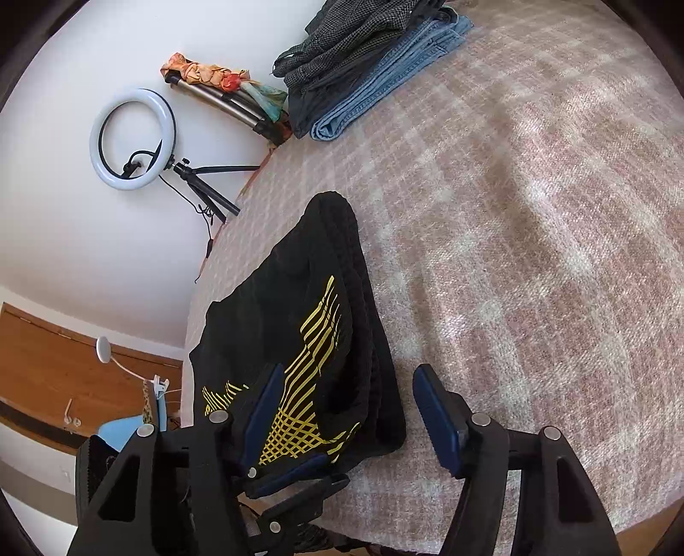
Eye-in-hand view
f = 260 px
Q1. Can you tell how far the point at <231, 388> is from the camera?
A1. 28.8 centimetres

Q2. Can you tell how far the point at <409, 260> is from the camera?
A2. 15.1 centimetres

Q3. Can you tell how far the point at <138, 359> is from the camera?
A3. 146.3 centimetres

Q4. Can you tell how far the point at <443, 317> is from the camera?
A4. 12.5 centimetres

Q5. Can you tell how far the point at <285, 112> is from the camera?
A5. 41.6 centimetres

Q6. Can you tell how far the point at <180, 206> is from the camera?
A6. 62.8 centimetres

